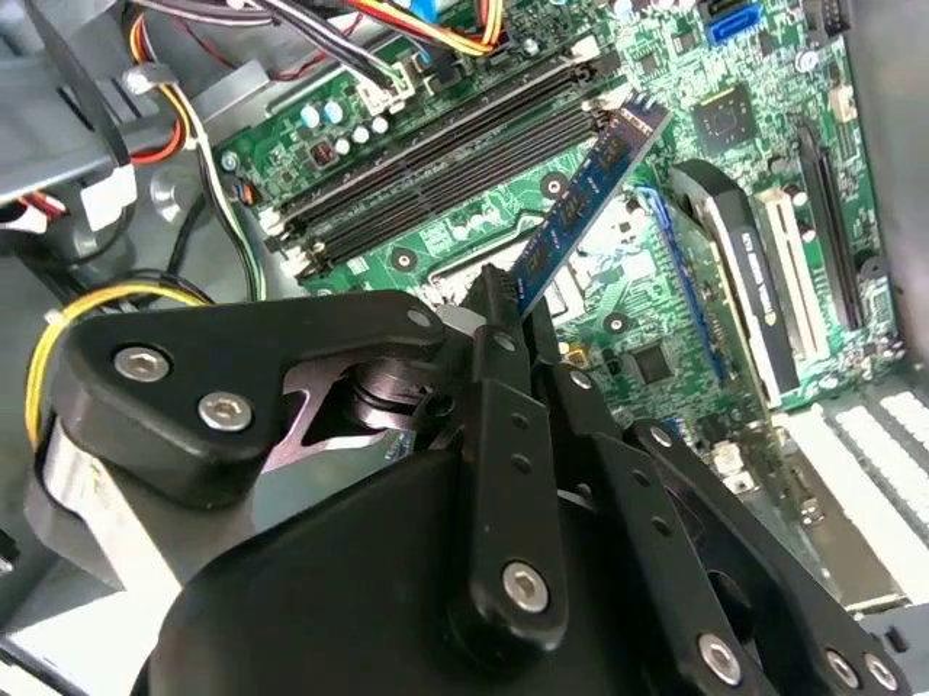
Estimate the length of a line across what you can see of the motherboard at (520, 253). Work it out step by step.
Physical span ~ 27.2 cm
Edge pixels: (279, 253), (881, 253)
Span in the image = 881 - 279 = 602 px
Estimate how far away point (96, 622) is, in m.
0.179
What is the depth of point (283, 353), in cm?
8.8
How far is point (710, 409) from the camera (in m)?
0.303
